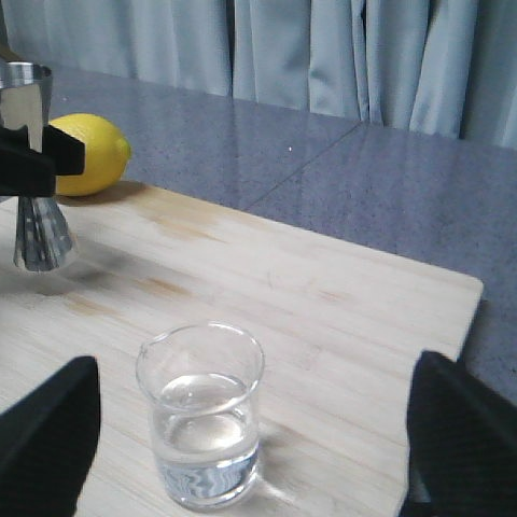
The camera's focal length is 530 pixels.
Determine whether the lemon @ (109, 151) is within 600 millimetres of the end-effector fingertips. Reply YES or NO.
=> YES
